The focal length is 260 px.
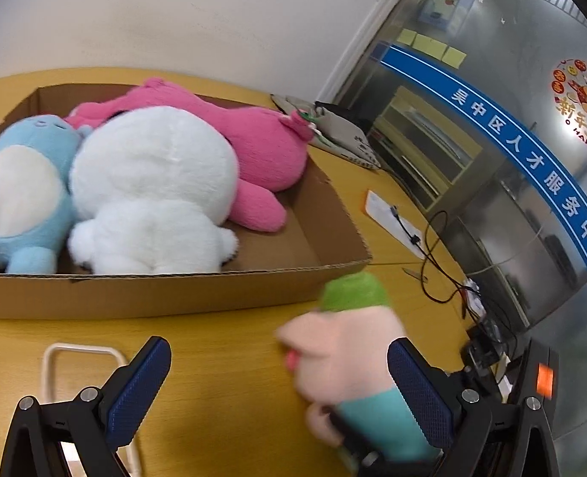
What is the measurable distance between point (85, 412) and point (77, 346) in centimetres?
15.5

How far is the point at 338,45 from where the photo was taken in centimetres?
83.1

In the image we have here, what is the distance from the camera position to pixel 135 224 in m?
0.162

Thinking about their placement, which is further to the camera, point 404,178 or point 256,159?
point 404,178

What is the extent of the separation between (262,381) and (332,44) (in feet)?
3.624

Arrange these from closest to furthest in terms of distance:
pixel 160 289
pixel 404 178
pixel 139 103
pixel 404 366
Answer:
pixel 404 366
pixel 160 289
pixel 139 103
pixel 404 178

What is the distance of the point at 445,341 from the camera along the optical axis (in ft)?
1.278

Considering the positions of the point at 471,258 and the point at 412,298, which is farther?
the point at 471,258

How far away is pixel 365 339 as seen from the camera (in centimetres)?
17.7

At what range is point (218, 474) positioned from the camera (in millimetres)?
133

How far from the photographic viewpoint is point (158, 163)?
0.169 metres

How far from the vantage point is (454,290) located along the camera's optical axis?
541 mm

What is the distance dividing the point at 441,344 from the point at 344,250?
26.7cm

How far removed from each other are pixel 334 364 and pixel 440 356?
11.70 inches

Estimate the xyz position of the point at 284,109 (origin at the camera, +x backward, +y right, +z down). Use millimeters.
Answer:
(-756, -24, -411)

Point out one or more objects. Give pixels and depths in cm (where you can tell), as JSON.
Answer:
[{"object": "cardboard box", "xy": [155, 297], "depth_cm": 16.7}, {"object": "white plush", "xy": [151, 190], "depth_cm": 17.0}, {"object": "blue plush", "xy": [10, 199]}, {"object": "pig", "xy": [347, 352], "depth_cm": 17.8}, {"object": "cream phone case", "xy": [78, 347], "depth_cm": 14.3}, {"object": "pink plush", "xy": [257, 139], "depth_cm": 30.4}]

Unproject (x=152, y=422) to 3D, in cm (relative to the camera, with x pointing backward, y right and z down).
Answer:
(-14.0, -10.7, 13.9)

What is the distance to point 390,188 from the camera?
0.780 m
